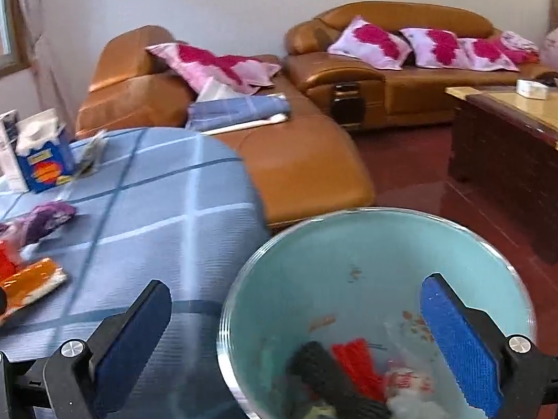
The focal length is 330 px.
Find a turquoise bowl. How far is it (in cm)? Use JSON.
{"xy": [341, 276], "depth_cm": 31.7}
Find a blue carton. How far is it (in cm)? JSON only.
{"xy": [47, 165], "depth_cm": 38.1}
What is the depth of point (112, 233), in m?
0.279
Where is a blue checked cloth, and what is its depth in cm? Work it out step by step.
Pixel: (210, 115)
Endpoints: (188, 118), (289, 105)
Span in pixels = √((289 - 188)² + (118 - 105)²) = 102 px
True span ≈ 38.2 cm
Depth = focal length · true span / span in pixels = 330 · 38.2 / 102 = 123.6 cm
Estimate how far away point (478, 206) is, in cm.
125.3
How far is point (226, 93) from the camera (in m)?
1.362
